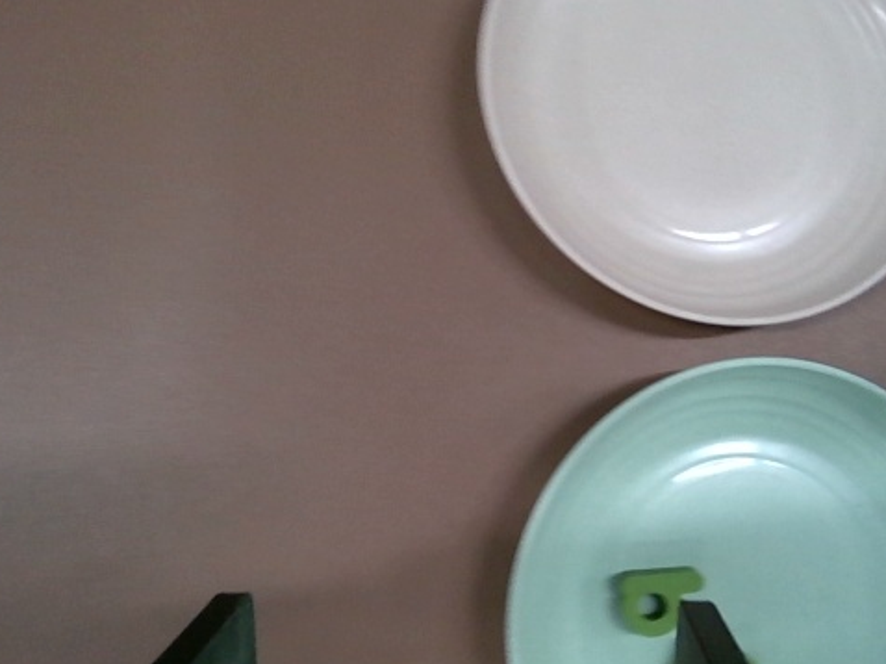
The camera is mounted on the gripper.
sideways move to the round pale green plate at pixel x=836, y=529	14.4 centimeters to the right
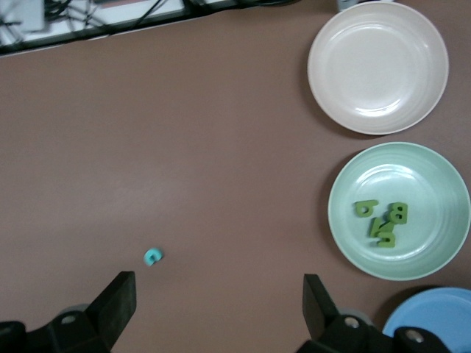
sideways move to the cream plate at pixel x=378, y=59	22.6 centimeters to the right
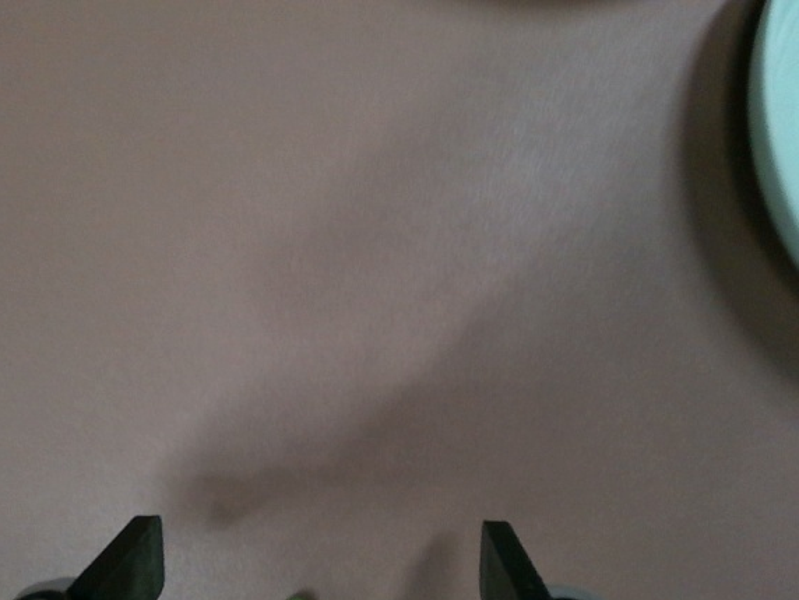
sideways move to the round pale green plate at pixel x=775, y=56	13.9 centimeters to the right
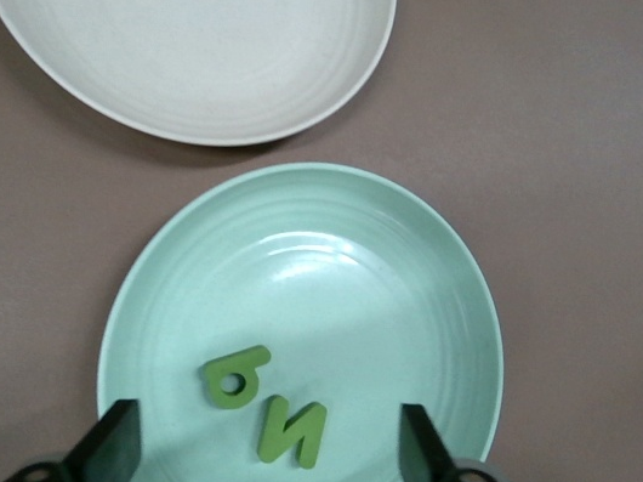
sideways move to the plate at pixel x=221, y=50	3.0 centimeters to the left
